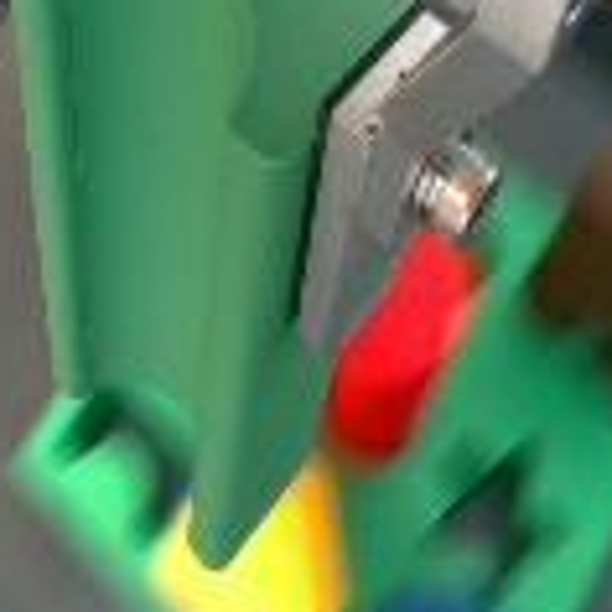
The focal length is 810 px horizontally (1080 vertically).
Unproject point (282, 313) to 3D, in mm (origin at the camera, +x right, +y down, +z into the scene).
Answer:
(-4, 1, 136)

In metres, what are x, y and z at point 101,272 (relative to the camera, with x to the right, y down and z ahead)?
(-0.045, -0.006, 0.175)

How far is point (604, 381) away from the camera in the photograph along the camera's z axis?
1.281ft

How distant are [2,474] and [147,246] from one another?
298 mm

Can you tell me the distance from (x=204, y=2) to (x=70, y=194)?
0.047 m

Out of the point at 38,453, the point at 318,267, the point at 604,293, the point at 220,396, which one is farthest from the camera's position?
the point at 38,453

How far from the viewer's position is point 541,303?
0.386 meters

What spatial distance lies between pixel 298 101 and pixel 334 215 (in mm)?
13

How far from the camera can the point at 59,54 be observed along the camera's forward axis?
14.1cm

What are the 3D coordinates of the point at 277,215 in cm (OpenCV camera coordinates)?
(-0.4, -1.0, 11.7)

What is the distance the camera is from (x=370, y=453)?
1.203 ft

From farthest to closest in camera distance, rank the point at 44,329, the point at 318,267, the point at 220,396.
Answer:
the point at 44,329
the point at 220,396
the point at 318,267

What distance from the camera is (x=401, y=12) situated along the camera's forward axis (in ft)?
0.415

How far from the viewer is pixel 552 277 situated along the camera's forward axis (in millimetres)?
367

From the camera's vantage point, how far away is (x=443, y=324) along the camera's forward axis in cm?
29.1

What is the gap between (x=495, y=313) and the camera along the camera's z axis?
40.1cm

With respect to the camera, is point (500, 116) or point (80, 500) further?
point (500, 116)

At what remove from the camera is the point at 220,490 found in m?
0.165

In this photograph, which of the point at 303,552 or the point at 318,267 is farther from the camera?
the point at 303,552

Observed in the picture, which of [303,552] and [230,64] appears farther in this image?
[303,552]

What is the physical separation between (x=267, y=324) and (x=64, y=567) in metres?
0.317

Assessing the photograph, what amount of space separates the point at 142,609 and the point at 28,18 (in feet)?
1.026

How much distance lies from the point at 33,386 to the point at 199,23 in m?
0.338
